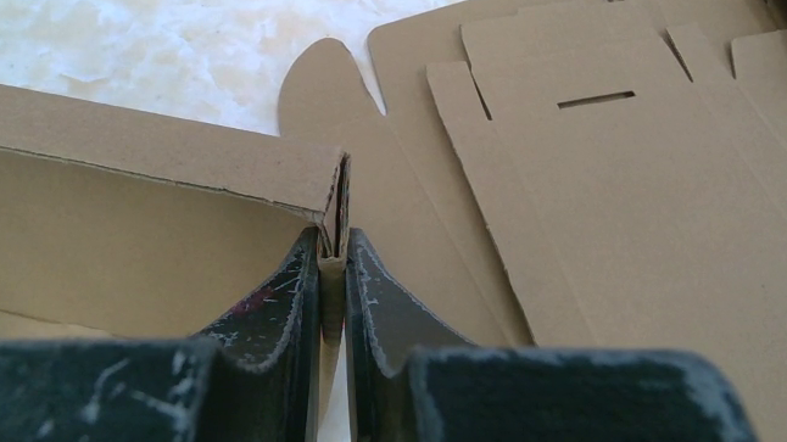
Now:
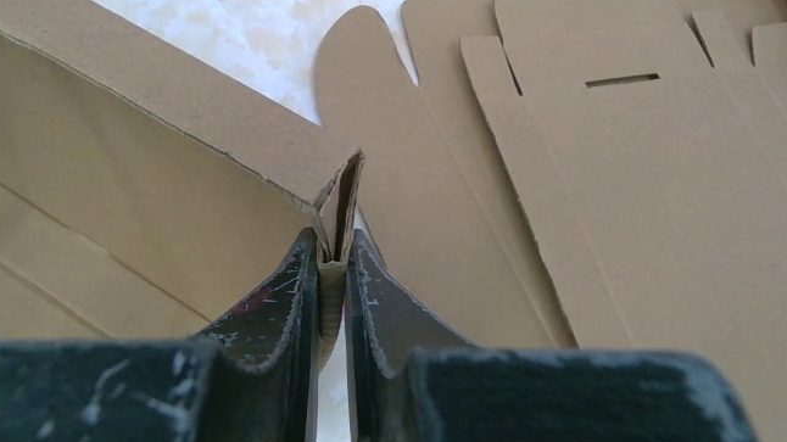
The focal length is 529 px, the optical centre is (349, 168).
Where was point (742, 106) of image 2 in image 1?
[724, 120]
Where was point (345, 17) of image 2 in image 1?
[309, 50]
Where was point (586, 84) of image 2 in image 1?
[558, 105]
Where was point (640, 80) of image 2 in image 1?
[614, 99]
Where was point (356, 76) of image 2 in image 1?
[321, 108]
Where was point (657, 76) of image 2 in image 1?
[632, 93]
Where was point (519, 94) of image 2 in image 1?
[488, 118]
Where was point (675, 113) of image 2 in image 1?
[653, 131]
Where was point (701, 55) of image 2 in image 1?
[678, 70]
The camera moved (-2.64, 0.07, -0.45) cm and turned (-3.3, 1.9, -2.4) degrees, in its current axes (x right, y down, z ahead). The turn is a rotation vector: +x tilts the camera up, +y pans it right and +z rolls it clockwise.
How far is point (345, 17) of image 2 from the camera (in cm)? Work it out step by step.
Match in image 1: (309, 50)
Lens distortion: small
With the camera's turn undone = (309, 50) rotated by (3.3, -1.9, 2.4) degrees = (296, 15)
Parallax in x = 296 - 345 = -49 px
Pixels from centre = 296 - 349 = -53 px
Depth = (focal length · move right - pixels from centre · move ahead) / parallax = (529 · (-2.64) - (-53) · (-0.45)) / (-49) = (-1396.56 - 23.85) / (-49) = -1420.41 / (-49) = 29.0 cm
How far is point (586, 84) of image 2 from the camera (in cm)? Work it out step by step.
Match in image 1: (558, 105)
Lens distortion: small
With the camera's turn undone = (558, 105) rotated by (3.3, -1.9, 2.4) degrees = (543, 83)
Parallax in x = 543 - 586 = -43 px
Pixels from centre = 543 - 349 = 194 px
Depth = (focal length · move right - pixels from centre · move ahead) / parallax = (529 · (-2.64) - 194 · (-0.45)) / (-43) = (-1396.56 - (-87.3)) / (-43) = -1309.26 / (-43) = 30.4 cm
